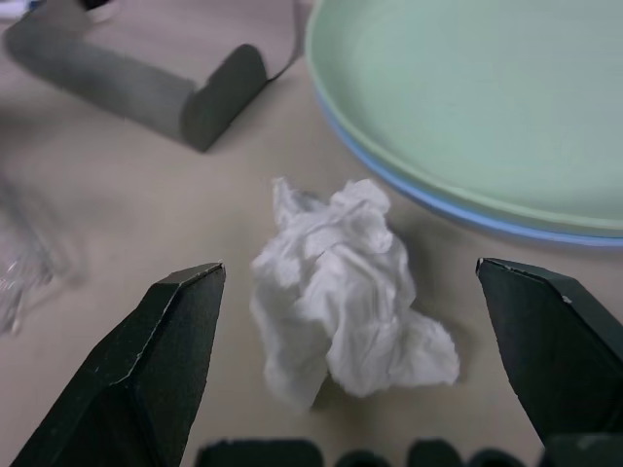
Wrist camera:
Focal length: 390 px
The spot at pixel (491, 137) sits 0.157 meters from the camera.
The spot at pixel (59, 280) is more remote from the camera than the crumpled tissue @ (341, 289) by 0.053 meters.
The spot at pixel (398, 431) sits 0.112 meters from the camera.
Looking at the spot at pixel (473, 213) and the spot at pixel (555, 312), the one further back is the spot at pixel (473, 213).
From the lens, the spot at pixel (396, 254) is about 0.112 meters away.
In camera coordinates, the spot at pixel (97, 232) has a depth of 0.165 meters.
